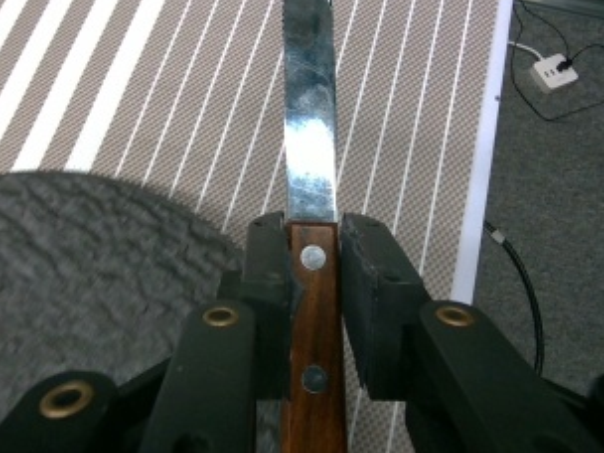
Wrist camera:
Estimate the true distance between pixel x=108, y=239 and the knife at x=308, y=151.
A) 0.153 m
B) 0.090 m
B)
For the knife at x=308, y=151 and pixel x=444, y=324, whose distance to the camera is larger?
A) pixel x=444, y=324
B) the knife at x=308, y=151
B)
Between pixel x=382, y=197 and pixel x=513, y=179, how much farther out is the latter?
A) 0.709 m
B) 1.085 m
A)
How far does pixel x=420, y=203 lie from the point of view of this shot?
A) 0.086 m
B) 0.347 m
C) 0.172 m
D) 0.700 m
C)
